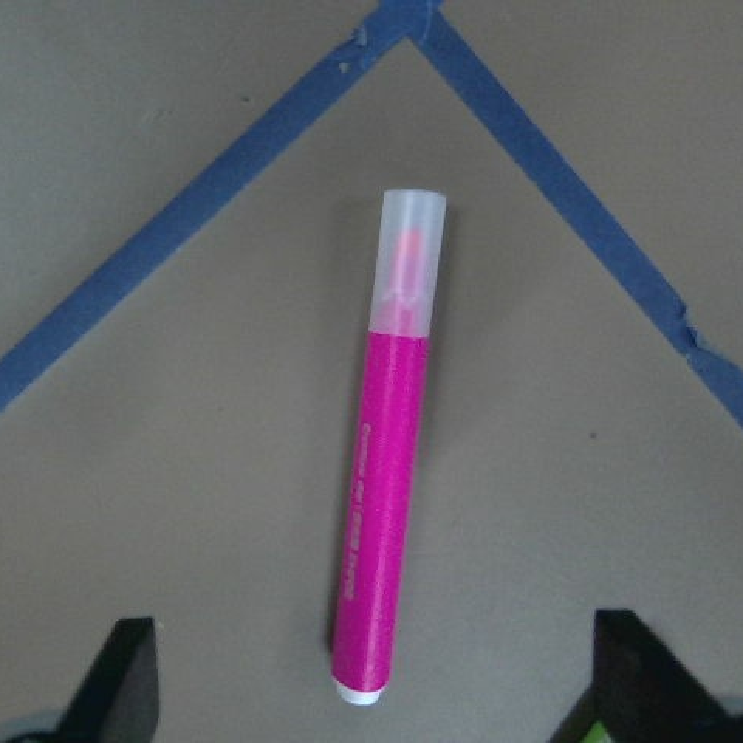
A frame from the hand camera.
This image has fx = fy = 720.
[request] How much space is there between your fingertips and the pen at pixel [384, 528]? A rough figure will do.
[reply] 3 centimeters.
